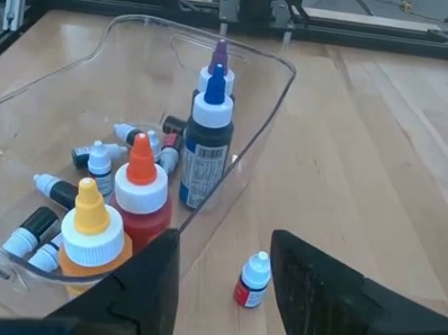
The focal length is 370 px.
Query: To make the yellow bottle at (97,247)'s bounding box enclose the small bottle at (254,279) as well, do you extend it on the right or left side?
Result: Right
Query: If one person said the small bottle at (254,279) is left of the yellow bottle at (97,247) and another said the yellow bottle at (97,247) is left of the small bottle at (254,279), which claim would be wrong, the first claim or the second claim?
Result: The first claim
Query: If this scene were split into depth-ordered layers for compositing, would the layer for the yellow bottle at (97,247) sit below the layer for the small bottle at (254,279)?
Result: No
